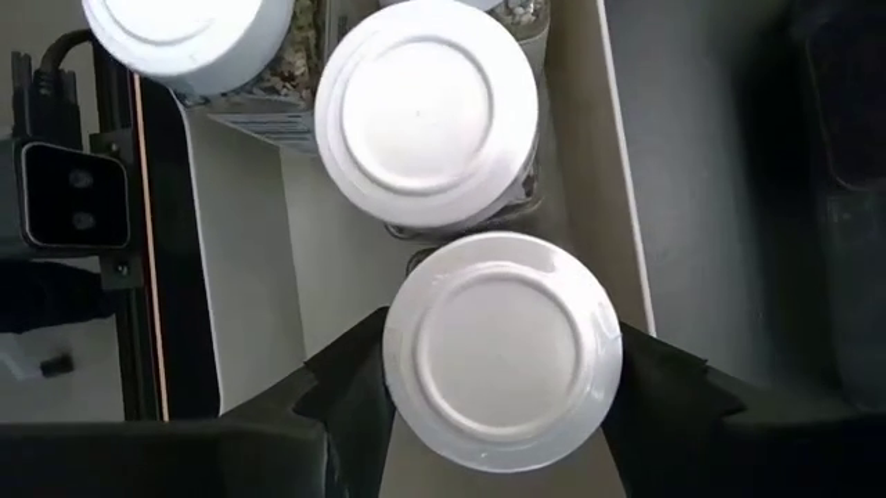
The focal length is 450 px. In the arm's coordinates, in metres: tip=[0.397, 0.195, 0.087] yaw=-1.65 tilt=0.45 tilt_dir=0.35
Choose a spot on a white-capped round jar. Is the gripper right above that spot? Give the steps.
White-capped round jar: at (503, 334)
Spot straight below the gripper: (492, 330)
Gap right in the image ~ 0.005 m
Gap up in the image ~ 0.002 m
Image right, in the arm's axes = (cos(yaw), sin(yaw)) = (cos(-1.65), sin(-1.65)) = (-0.079, -0.997)
Image up, in the arm's axes = (-sin(yaw), cos(yaw)) = (0.997, -0.079)
Move = gap right * image right + gap up * image up = 0.005 * (-0.079, -0.997) + 0.002 * (0.997, -0.079) = (0.002, -0.005) m
Target = tip + move = (0.397, 0.195) + (0.002, -0.005) = (0.399, 0.190) m
Distance to move = sqrt(0.002**2 + (-0.005)**2) = 0.005 m
Lined up (within 0.02 m)? 0.005 < 0.02, so yes
